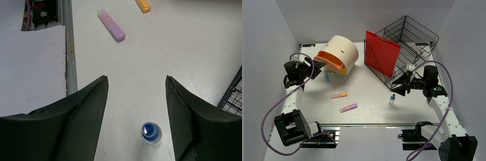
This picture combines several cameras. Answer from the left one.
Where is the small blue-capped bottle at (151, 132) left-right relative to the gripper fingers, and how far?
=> That's 0.015 metres to the right.
